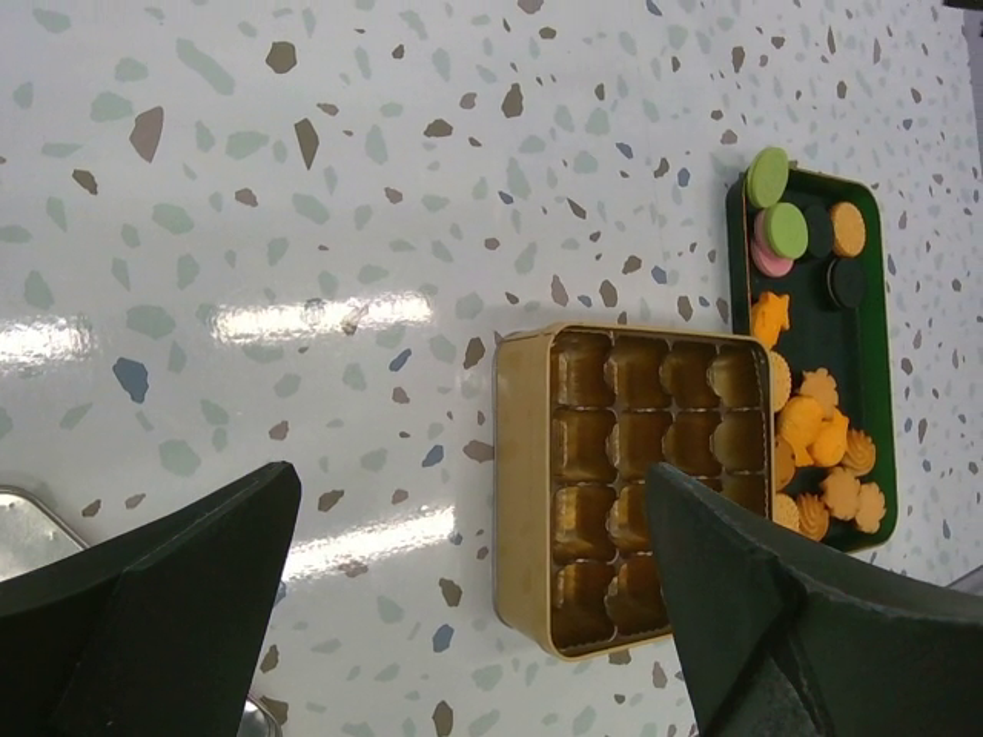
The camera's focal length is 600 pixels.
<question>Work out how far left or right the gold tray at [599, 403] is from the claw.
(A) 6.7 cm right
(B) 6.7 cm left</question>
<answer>A</answer>
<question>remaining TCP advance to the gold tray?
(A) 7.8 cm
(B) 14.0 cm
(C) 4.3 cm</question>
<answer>B</answer>
